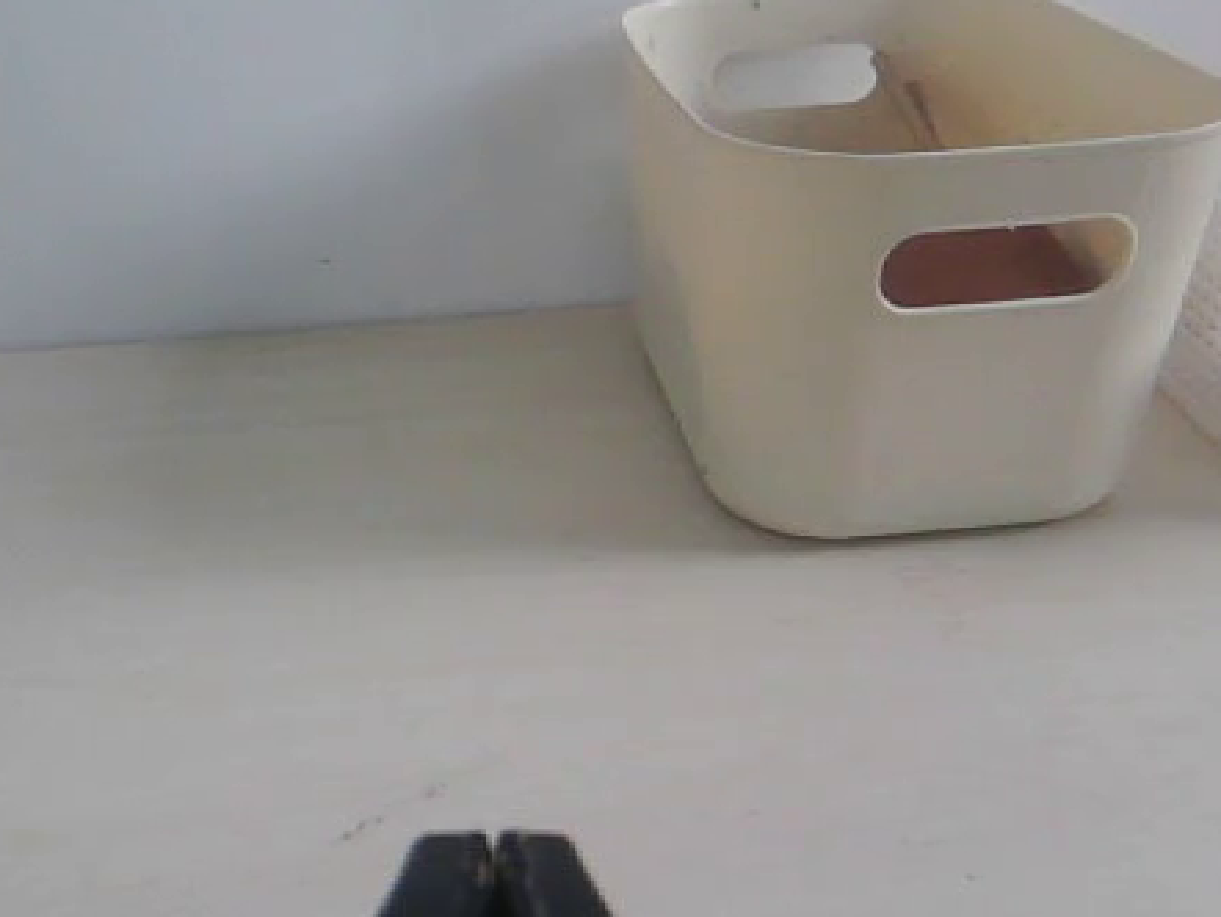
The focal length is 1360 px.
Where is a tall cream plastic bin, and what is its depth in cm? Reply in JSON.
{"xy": [910, 385], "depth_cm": 44.9}
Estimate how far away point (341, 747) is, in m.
0.409
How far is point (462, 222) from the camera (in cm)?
65.6
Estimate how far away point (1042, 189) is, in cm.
41.0
